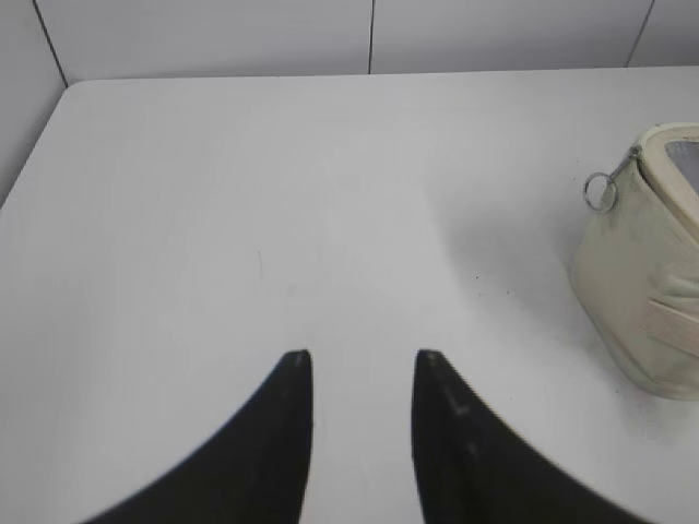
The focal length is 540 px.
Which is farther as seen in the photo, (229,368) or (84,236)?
(84,236)

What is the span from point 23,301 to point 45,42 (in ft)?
1.176

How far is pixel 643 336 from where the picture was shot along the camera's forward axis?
37.0 cm

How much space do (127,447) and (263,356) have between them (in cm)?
10.9

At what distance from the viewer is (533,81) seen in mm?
699

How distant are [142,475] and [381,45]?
0.577m

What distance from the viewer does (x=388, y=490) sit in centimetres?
34.6

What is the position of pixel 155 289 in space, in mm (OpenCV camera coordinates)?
(-164, 39, 455)

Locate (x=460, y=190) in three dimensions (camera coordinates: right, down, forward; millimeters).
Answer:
(114, -55, 551)

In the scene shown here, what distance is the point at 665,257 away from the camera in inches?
13.20

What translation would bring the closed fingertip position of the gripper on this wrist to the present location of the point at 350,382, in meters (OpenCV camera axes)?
(-0.002, 0.067, 0.278)

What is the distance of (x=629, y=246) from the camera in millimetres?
367

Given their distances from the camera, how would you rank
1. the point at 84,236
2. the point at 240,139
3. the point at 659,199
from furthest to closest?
the point at 240,139 → the point at 84,236 → the point at 659,199

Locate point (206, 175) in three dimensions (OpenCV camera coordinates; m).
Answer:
(-0.149, -0.072, 0.562)

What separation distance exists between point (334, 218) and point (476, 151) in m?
0.191

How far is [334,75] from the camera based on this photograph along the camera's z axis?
0.705 metres

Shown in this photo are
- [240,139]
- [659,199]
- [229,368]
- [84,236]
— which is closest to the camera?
[659,199]

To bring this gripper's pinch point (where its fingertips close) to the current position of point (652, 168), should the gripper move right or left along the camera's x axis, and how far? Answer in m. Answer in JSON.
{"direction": "right", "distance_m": 0.194}

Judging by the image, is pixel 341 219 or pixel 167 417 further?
pixel 341 219

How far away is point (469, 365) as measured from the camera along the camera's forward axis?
410 mm

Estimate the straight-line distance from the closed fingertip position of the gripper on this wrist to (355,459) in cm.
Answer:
26.2

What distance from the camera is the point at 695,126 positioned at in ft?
1.258

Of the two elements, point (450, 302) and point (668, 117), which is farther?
point (668, 117)

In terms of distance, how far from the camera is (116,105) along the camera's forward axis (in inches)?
25.60

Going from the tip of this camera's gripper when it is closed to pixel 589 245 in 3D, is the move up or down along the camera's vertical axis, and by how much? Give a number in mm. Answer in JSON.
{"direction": "up", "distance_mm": 34}

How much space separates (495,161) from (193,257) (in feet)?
1.088

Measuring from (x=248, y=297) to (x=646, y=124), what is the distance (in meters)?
0.505
